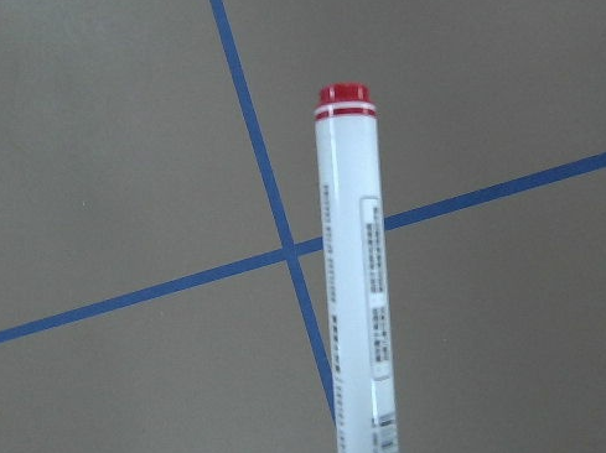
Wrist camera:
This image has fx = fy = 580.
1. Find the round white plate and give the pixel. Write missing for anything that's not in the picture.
missing
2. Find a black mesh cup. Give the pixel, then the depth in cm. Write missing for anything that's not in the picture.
missing
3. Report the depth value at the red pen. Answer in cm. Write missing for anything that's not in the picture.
13 cm
